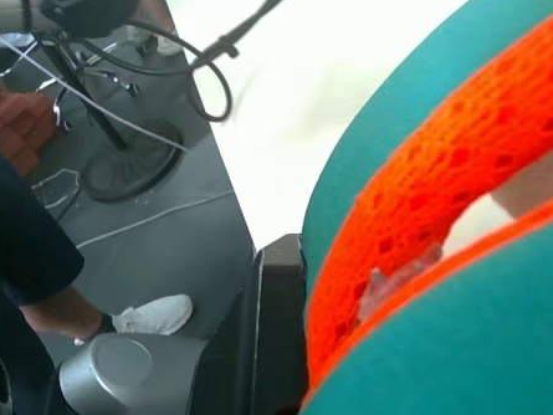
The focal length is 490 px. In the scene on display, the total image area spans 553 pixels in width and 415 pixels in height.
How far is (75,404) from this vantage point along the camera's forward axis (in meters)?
0.380

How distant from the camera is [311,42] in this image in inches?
19.15

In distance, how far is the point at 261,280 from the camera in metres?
0.074

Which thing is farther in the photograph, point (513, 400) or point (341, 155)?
point (341, 155)

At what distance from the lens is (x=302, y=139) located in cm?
39.8

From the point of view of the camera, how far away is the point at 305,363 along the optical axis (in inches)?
2.50

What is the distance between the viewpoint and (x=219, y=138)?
0.425 meters

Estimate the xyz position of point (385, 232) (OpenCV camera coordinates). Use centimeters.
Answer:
(1.4, 0.3, 6.3)

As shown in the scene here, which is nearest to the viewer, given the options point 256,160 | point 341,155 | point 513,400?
point 513,400

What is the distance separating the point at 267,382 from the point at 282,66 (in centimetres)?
43.7

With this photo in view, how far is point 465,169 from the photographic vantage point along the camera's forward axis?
0.059m

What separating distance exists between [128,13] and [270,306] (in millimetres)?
307

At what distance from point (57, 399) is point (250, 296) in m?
0.379

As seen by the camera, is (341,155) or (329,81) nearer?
(341,155)

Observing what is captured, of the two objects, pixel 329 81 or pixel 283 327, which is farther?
pixel 329 81

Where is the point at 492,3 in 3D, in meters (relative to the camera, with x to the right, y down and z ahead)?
(0.027, -0.026, 0.061)

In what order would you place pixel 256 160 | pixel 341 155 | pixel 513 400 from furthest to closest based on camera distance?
1. pixel 256 160
2. pixel 341 155
3. pixel 513 400

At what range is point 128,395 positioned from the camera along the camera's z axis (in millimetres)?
396

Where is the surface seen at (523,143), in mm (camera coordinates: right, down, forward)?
(30, -8, 57)

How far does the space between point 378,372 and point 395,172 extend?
25 millimetres

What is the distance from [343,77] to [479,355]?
407 millimetres

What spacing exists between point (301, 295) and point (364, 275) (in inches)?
0.43

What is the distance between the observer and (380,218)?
0.206ft
